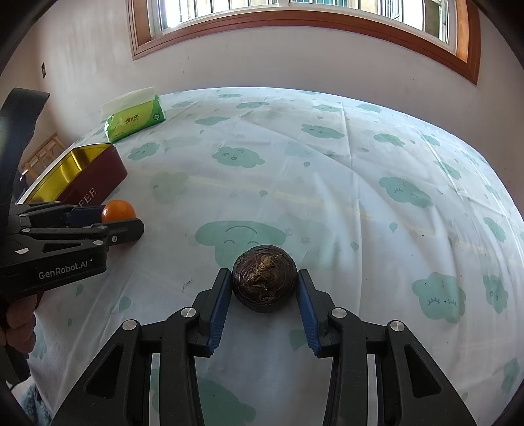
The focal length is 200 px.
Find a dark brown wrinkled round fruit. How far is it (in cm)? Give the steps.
Location: (264, 279)
Edges: (232, 280), (297, 277)
Span in pixels = √((297 - 232)² + (280 - 277)²) = 65 px
Actual span ≈ 3.7 cm
Depth = focal length × actual span / span in pixels = 200 × 3.7 / 65 = 11.4 cm
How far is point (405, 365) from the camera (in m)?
0.042
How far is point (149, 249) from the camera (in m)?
0.149
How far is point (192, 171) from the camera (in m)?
0.216
